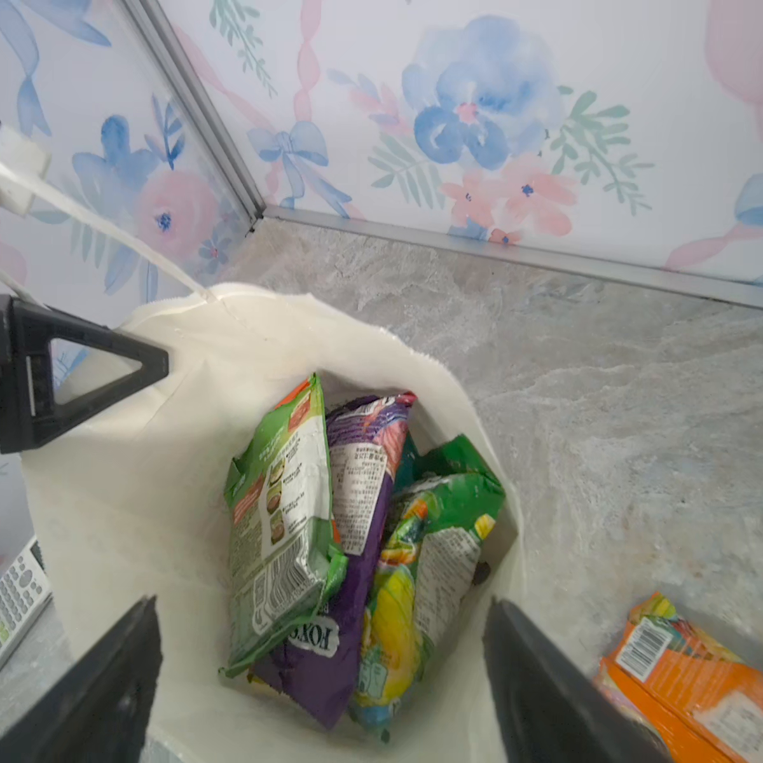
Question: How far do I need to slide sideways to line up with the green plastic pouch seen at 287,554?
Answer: The sideways correction needed to align the end effector with the green plastic pouch seen at 287,554 is 24 millimetres to the left.

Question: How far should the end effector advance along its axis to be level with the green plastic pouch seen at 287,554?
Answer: The gripper's remaining advance to be level with the green plastic pouch seen at 287,554 is 97 millimetres.

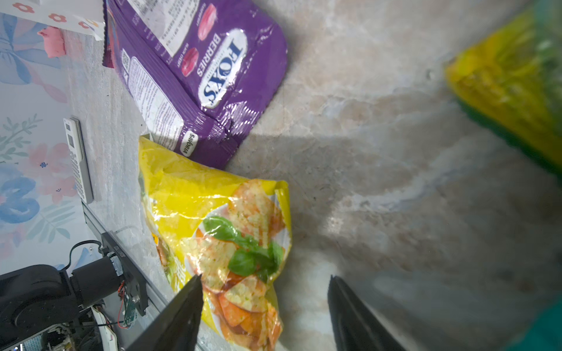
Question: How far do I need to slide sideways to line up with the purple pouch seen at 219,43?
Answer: The sideways correction needed to align the end effector with the purple pouch seen at 219,43 is 28 millimetres to the left.

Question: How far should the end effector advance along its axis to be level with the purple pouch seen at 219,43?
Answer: The gripper's remaining advance to be level with the purple pouch seen at 219,43 is 64 millimetres.

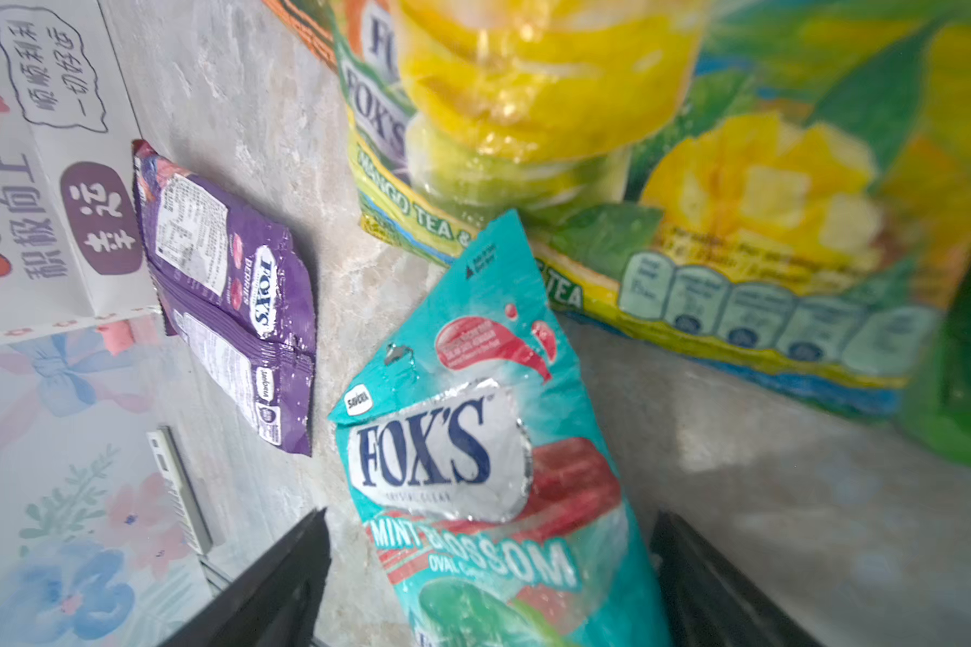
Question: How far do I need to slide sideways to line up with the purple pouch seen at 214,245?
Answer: The sideways correction needed to align the end effector with the purple pouch seen at 214,245 is 160 millimetres to the left.

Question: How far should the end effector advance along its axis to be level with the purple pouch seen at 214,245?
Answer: The gripper's remaining advance to be level with the purple pouch seen at 214,245 is 138 millimetres.

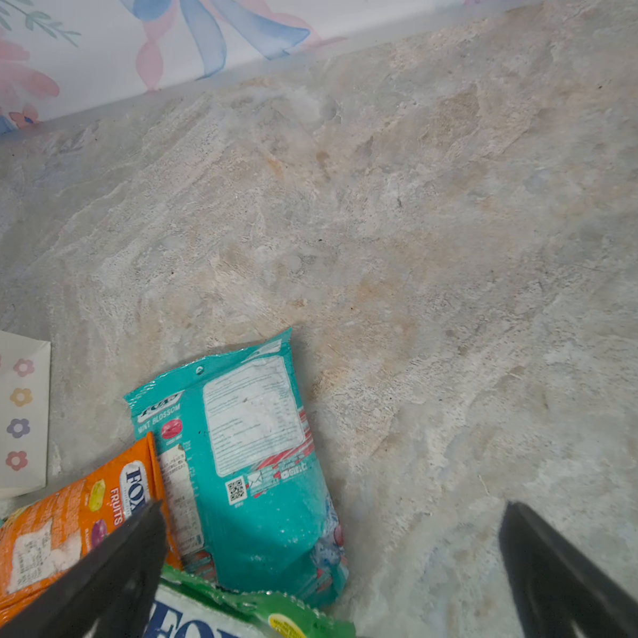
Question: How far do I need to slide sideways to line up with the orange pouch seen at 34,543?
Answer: The sideways correction needed to align the end effector with the orange pouch seen at 34,543 is 194 millimetres to the left.

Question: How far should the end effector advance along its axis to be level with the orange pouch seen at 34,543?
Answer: The gripper's remaining advance to be level with the orange pouch seen at 34,543 is 78 millimetres.

